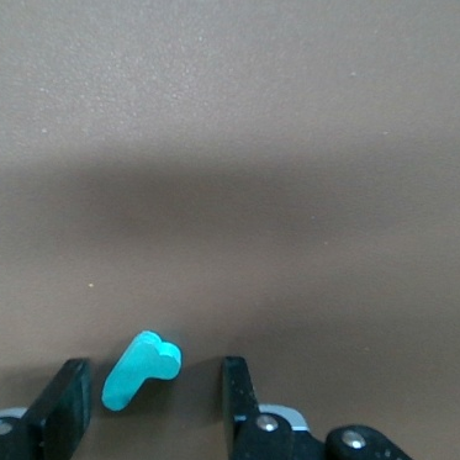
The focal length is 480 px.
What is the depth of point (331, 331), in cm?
15.3
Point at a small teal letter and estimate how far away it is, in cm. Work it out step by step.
Pixel: (136, 371)
Opposite edges: (117, 411), (166, 341)
Apparent span = sqrt((166 - 117)**2 + (411 - 341)**2) = 85 px
Actual span ~ 2.6 cm
Distance from the camera = focal length * actual span / apparent span = 480 * 2.6 / 85 = 14.7 cm
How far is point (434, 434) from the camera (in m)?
0.160
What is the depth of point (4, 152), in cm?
14.2
